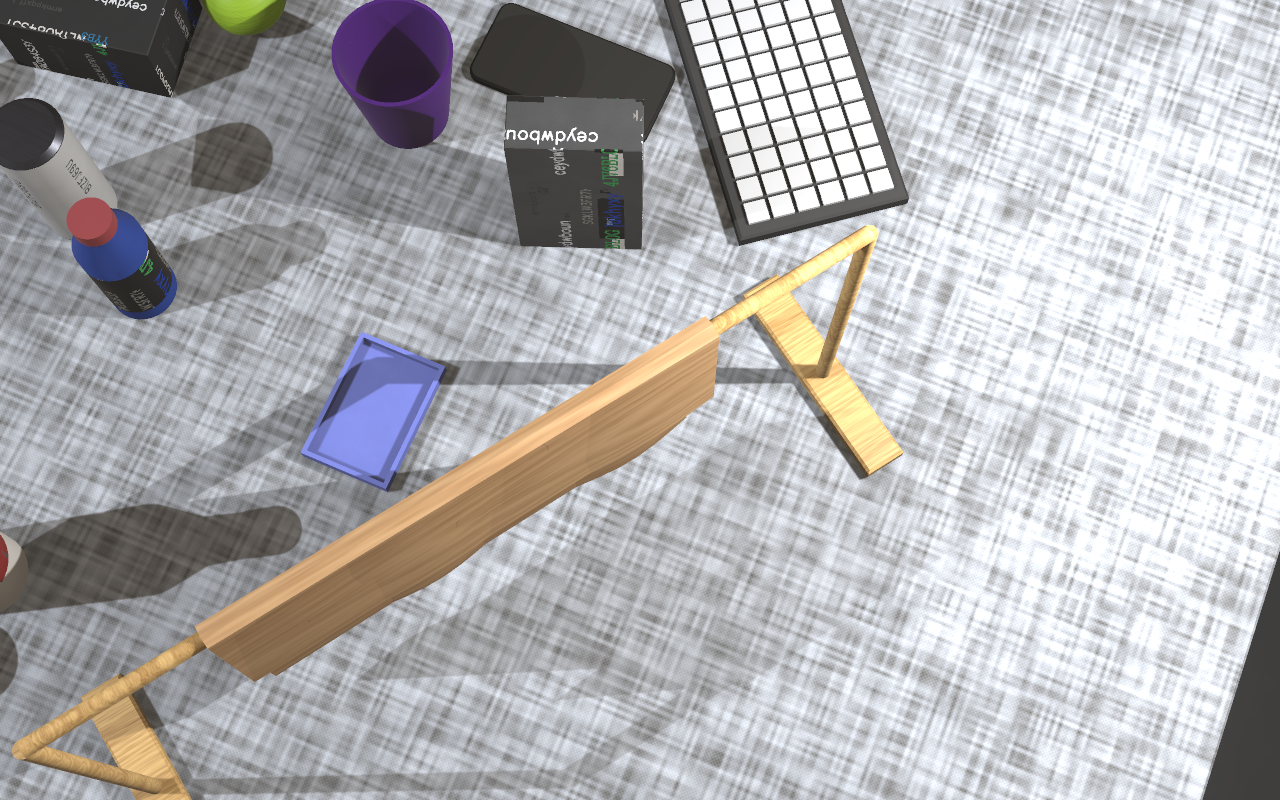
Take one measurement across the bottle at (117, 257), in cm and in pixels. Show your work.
Physical size ≈ 4.7 cm
Edge pixels: (91, 278), (147, 236)
Apparent size = √((147 - 91)² + (278 - 236)²) = 70 px
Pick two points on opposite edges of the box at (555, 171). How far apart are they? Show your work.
Physical size ≈ 8.9 cm
Edge pixels: (508, 170), (642, 174)
Apparent size = √((642 - 508)² + (174 - 170)²) = 134 px
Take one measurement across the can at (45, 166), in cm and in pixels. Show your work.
Physical size ≈ 5.1 cm
Edge pixels: (17, 187), (79, 143)
Apparent size = √((79 - 17)² + (187 - 143)²) = 76 px
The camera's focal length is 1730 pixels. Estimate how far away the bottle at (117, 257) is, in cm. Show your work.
Distance from the camera = focal length · physical size / apparent size = 1730 · 4.7 / 70 = 116.2 cm
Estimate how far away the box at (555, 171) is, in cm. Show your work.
Distance from the camera = focal length · physical size / apparent size = 1730 · 8.9 / 134 = 114.9 cm
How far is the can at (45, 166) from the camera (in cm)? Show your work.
Distance from the camera = focal length · physical size / apparent size = 1730 · 5.1 / 76 = 116.1 cm
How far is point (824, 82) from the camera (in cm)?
129.6
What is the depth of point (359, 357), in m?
1.25
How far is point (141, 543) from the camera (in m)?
1.21
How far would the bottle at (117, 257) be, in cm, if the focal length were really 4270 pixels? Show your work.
Distance from the camera = focal length · physical size / apparent size = 4270 · 4.7 / 70 = 286.7 cm
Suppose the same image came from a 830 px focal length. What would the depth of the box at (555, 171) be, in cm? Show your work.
Distance from the camera = focal length · physical size / apparent size = 830 · 8.9 / 134 = 55.1 cm
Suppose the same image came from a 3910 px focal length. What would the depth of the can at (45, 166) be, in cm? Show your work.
Distance from the camera = focal length · physical size / apparent size = 3910 · 5.1 / 76 = 262.4 cm
